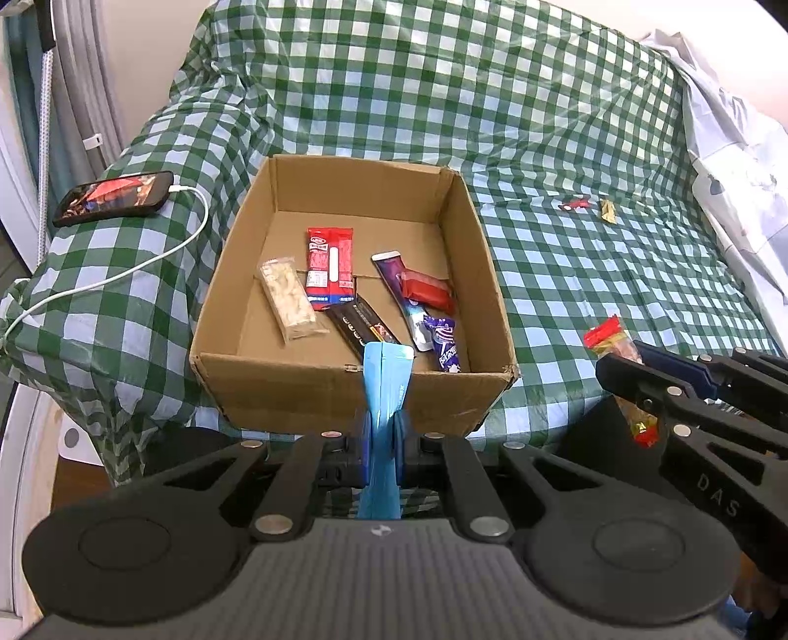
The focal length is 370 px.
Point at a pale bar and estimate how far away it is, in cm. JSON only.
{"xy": [291, 298], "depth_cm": 40.2}
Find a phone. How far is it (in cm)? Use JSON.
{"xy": [116, 197], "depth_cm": 31.4}
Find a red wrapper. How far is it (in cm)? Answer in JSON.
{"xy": [330, 269], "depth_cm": 45.7}
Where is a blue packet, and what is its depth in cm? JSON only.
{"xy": [387, 379], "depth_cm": 15.8}
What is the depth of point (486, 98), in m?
0.65
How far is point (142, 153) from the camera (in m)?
0.39
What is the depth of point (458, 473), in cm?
7.9
